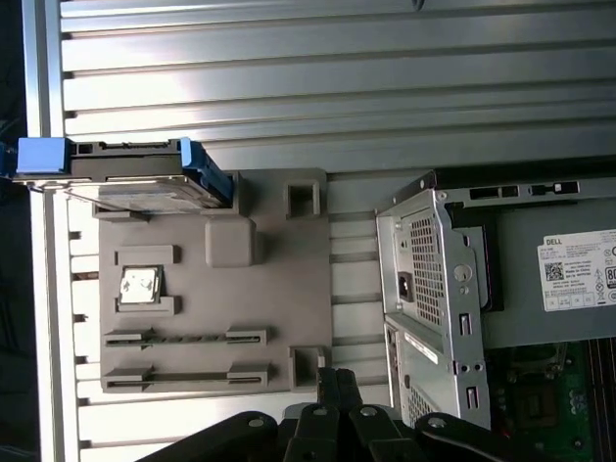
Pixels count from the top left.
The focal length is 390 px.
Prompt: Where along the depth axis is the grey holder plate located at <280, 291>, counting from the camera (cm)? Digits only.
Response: 36.6

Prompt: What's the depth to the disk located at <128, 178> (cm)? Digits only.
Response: 22.2

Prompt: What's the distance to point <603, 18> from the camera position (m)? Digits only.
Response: 0.392

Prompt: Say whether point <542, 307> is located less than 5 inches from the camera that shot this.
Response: Nope.

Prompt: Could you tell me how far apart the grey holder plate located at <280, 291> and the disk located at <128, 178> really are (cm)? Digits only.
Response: 18.5

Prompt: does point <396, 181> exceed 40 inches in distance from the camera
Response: Nope.

